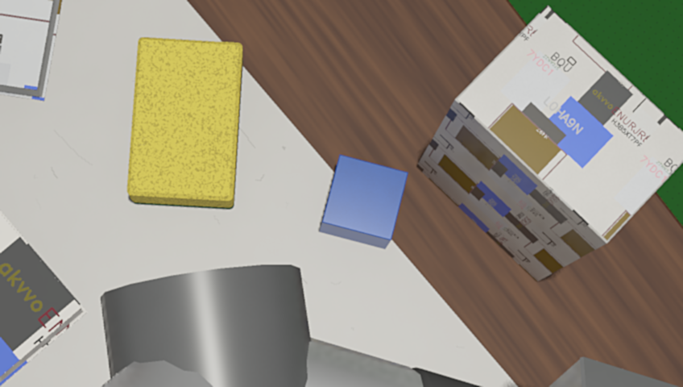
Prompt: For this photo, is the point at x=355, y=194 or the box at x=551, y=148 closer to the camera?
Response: The closer one is the box at x=551, y=148.

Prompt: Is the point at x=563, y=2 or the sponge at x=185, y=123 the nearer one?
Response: Going with the sponge at x=185, y=123.

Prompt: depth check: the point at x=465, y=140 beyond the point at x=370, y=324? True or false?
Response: false

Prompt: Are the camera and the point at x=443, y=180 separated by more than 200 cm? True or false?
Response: false

